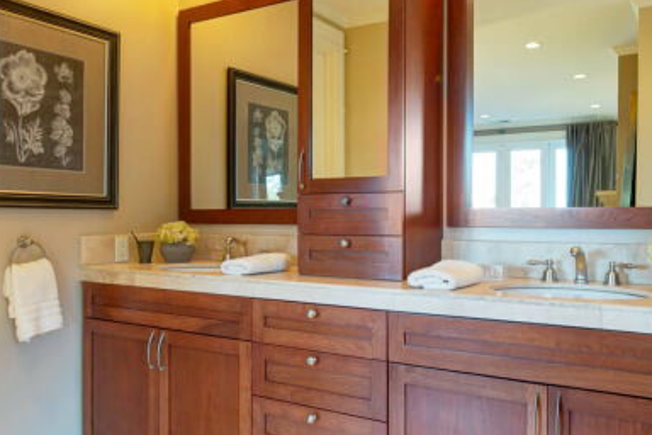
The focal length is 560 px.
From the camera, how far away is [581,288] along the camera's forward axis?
1864 millimetres

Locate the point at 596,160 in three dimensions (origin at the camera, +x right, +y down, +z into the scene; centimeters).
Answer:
(97, -20, 192)

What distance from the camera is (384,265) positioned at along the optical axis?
2049 mm

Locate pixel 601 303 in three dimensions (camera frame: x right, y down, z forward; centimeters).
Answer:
(73, 22, 144)

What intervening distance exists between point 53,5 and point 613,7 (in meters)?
2.31

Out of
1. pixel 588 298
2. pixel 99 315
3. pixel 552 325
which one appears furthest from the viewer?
pixel 99 315

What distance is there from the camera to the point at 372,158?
2115mm

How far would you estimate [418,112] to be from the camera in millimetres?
2065

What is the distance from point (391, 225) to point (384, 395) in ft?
1.92

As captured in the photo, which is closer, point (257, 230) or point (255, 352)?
point (255, 352)

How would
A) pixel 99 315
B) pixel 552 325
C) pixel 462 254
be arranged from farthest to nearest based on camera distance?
1. pixel 99 315
2. pixel 462 254
3. pixel 552 325

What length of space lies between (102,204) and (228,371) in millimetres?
1100

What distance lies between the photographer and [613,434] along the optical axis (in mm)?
1435

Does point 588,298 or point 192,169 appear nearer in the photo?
point 588,298

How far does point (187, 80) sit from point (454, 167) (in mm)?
1600

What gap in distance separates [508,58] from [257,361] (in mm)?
1475

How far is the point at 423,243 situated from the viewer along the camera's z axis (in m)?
2.12

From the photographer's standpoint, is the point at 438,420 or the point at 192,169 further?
the point at 192,169

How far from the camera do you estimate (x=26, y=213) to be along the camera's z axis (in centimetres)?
249

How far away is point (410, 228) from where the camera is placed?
6.70ft

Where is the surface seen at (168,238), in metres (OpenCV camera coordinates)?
(-0.75, 0.10, 2.82)

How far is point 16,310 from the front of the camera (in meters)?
2.40

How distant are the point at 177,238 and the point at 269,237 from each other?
17.4 inches
